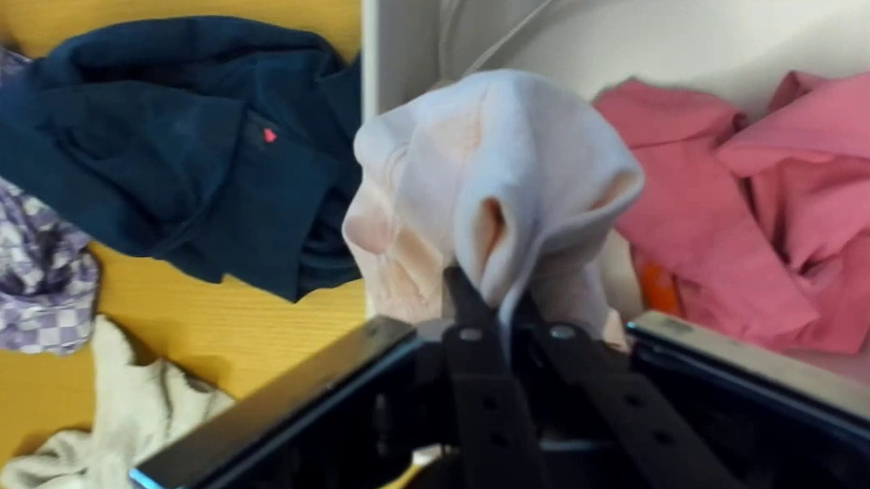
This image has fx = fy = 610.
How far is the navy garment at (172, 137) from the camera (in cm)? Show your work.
Actual size ≈ 16.0 cm
Opposite edges: (146, 255), (201, 16)
Apparent size = √((201 − 146)² + (255 − 16)²) = 245 px
Distance from the camera = focal length × actual size ÷ apparent size = 610 × 16.0 ÷ 245 = 39.8 cm
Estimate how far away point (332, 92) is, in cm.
37.0
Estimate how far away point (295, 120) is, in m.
0.368
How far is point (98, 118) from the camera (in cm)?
37.5
